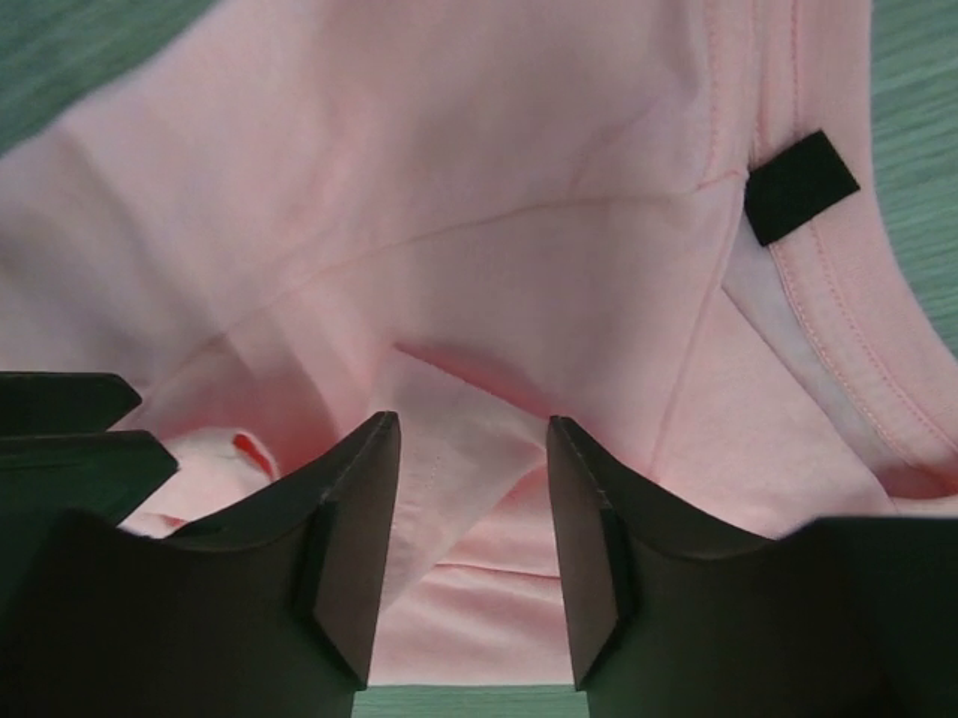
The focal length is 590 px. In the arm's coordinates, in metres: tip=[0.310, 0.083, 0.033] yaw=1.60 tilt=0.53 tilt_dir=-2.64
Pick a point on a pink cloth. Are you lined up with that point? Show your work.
Pink cloth: pixel (457, 216)
Going straight down, the gripper lands at: (483, 405)
Gap right in the picture ≈ -0.010 m
Gap up in the picture ≈ 0.049 m
Picture right, in the arm's axes = (cos(yaw), sin(yaw)) = (cos(1.60), sin(1.60)) = (-0.029, 1.000)
Picture up, in the arm's axes = (-sin(yaw), cos(yaw)) = (-1.000, -0.029)
Move = gap right * picture right + gap up * picture up = -0.010 * (-0.029, 1.000) + 0.049 * (-1.000, -0.029) = (-0.049, -0.011) m
Goal = tip + move = (0.310, 0.083) + (-0.049, -0.011) = (0.261, 0.072) m
Distance to move = sqrt((-0.049)^2 + (-0.011)^2) = 0.050 m
Lined up (within 0.02 m)? 0.050 >= 0.02, so no
